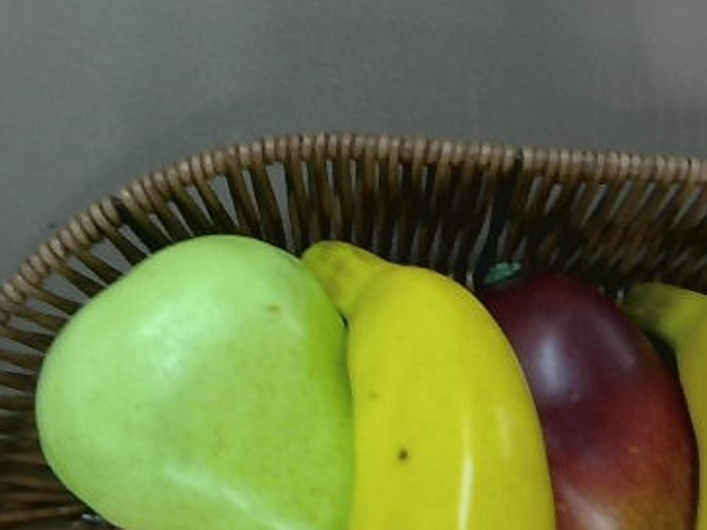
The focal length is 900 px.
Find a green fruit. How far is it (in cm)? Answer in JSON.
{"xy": [195, 404], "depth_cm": 19.4}
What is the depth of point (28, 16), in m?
0.270
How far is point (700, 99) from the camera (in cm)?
27.6
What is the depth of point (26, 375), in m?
0.242
